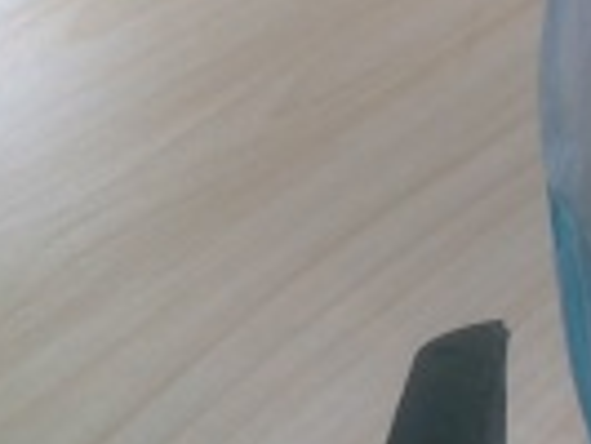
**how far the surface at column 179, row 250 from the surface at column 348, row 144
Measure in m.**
Approximately 0.064m

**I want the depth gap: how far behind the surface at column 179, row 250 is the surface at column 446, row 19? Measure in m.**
Approximately 0.071m

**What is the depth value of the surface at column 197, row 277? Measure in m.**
Approximately 0.271m

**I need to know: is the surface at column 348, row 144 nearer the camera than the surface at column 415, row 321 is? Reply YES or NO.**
NO

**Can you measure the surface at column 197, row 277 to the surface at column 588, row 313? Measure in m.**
Approximately 0.166m

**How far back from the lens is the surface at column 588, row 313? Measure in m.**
Approximately 0.117m

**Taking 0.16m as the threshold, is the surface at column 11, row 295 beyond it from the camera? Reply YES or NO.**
YES

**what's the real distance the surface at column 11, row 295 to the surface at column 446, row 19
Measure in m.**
Approximately 0.174m

